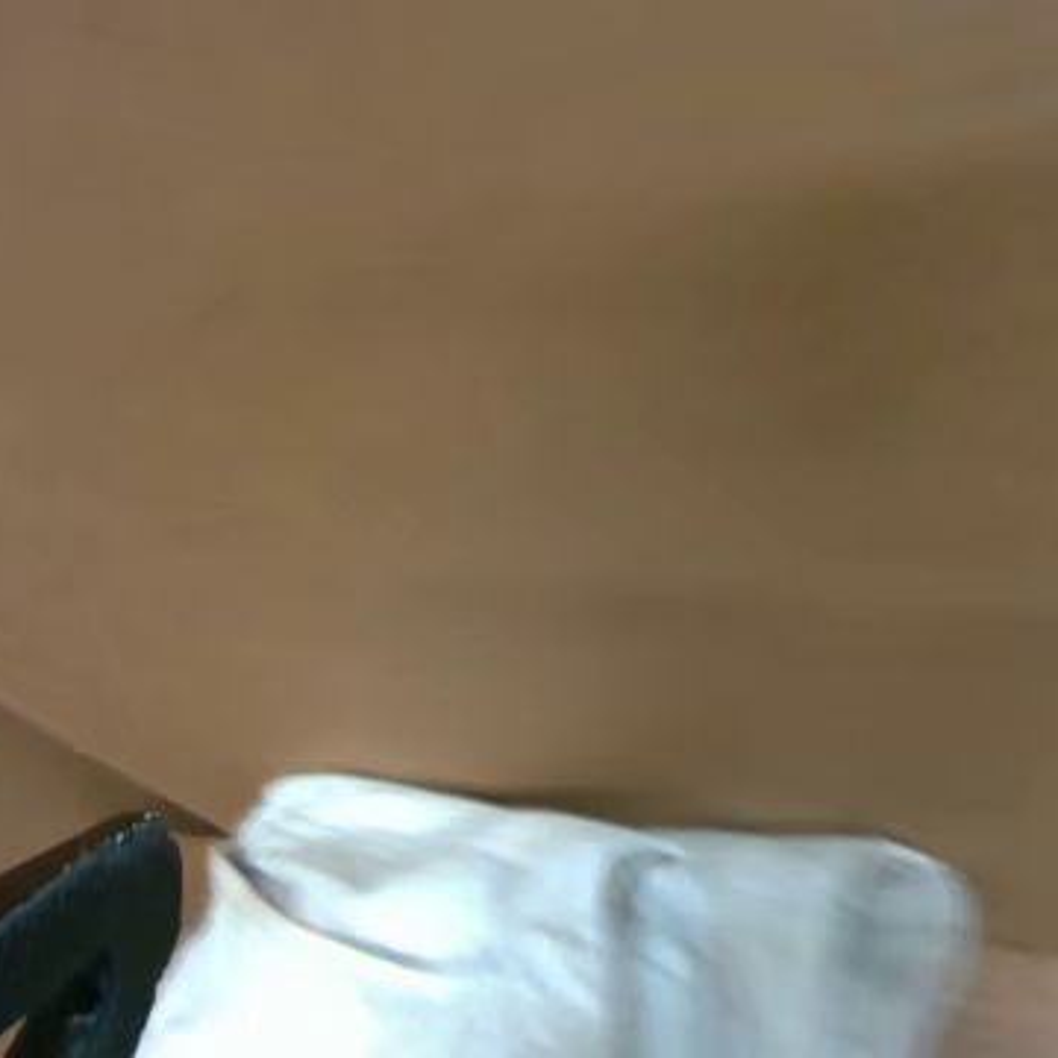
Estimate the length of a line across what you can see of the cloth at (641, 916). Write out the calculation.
Physical span ≈ 28.3 cm
Endpoints: (204, 916), (974, 916)
Span in the image = 974 − 204 = 770 px
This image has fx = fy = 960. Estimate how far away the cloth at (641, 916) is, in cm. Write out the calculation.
Distance from the camera = focal length × physical span ÷ span in the image = 960 × 28.3 ÷ 770 = 35.3 cm
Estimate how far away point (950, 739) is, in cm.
23.0
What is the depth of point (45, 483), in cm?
21.9
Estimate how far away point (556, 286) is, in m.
0.138
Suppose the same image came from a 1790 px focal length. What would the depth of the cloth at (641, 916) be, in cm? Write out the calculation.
Distance from the camera = focal length × physical span ÷ span in the image = 1790 × 28.3 ÷ 770 = 65.8 cm
